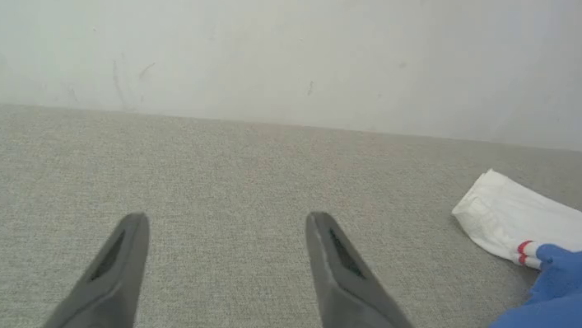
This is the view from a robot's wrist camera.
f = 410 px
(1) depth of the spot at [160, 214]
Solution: It's about 0.248m away.
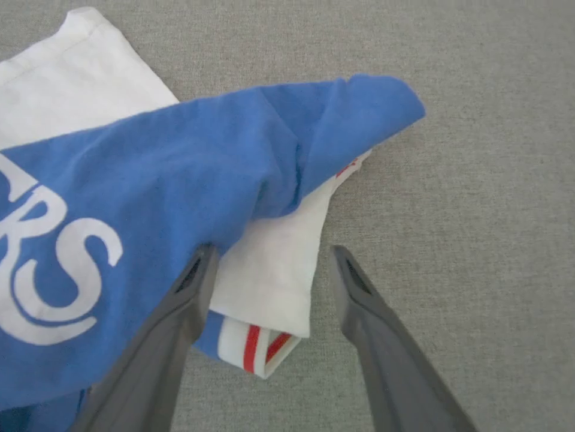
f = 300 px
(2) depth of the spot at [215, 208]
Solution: It's about 0.101m away.
